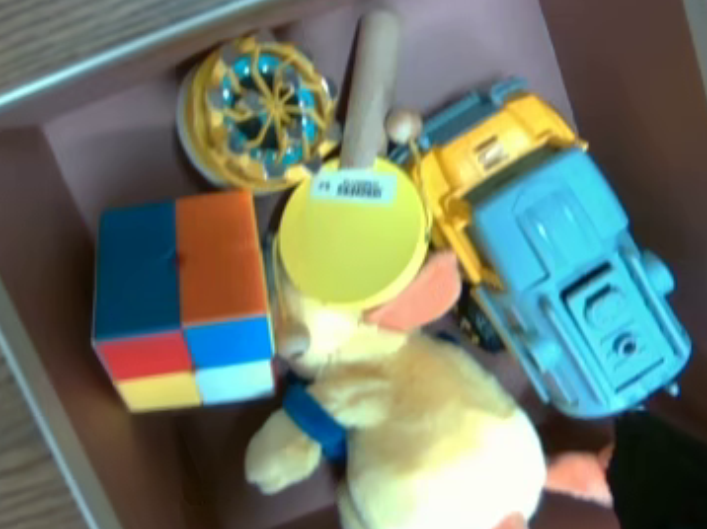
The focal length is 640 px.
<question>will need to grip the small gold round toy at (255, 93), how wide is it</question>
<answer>48 mm</answer>
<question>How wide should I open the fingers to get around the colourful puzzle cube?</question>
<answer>48 mm</answer>
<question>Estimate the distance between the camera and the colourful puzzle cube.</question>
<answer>177 mm</answer>
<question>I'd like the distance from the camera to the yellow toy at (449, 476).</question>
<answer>187 mm</answer>
